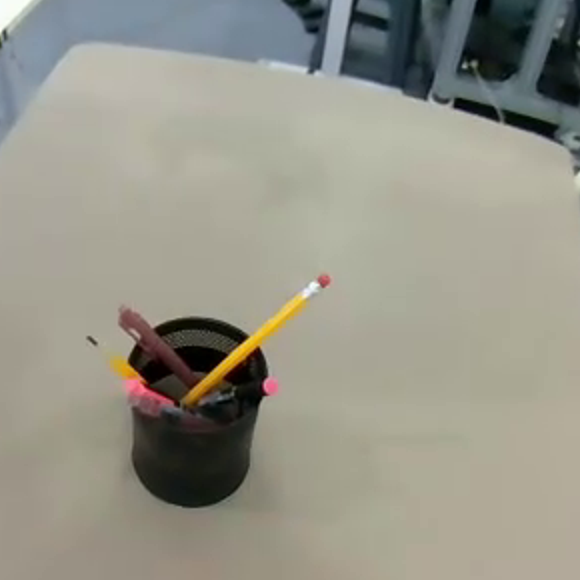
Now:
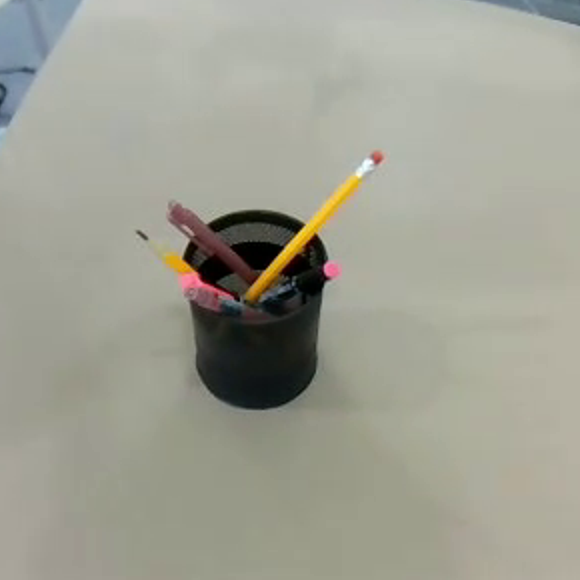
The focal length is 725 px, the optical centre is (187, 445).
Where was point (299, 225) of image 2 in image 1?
[242, 335]
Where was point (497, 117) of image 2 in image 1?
[444, 226]
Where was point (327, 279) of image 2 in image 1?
[265, 394]
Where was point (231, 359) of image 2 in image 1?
[167, 459]
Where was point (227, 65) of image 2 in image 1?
[185, 153]
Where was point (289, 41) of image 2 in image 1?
[248, 133]
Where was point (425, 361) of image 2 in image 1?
[351, 470]
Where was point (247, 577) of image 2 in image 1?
out of view
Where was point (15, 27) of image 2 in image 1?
out of view
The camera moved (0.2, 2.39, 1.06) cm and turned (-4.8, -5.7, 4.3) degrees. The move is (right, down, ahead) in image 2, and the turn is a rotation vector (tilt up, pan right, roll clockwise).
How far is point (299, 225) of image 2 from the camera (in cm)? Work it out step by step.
Match in image 1: (242, 335)
Lens distortion: too large to triangulate
Estimated depth: about 42.8 cm
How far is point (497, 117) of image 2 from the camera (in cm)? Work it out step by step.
Match in image 1: (444, 226)
Lens distortion: too large to triangulate
Estimated depth: about 57.6 cm
